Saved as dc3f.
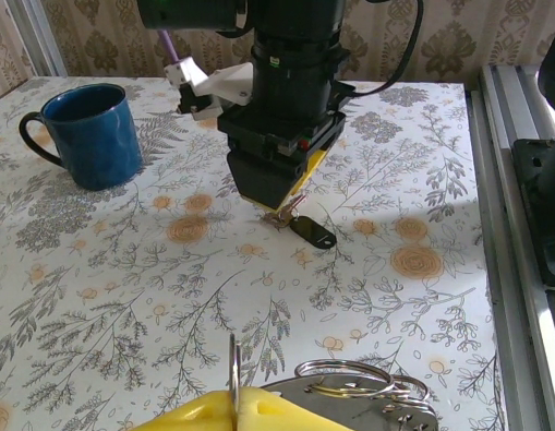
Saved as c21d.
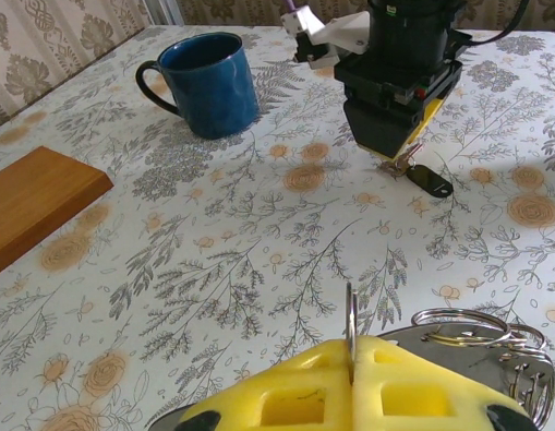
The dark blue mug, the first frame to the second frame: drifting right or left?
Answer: Right.
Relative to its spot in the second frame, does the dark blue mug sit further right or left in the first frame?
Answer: Left.
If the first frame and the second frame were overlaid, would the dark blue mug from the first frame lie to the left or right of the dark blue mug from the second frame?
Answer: Left.
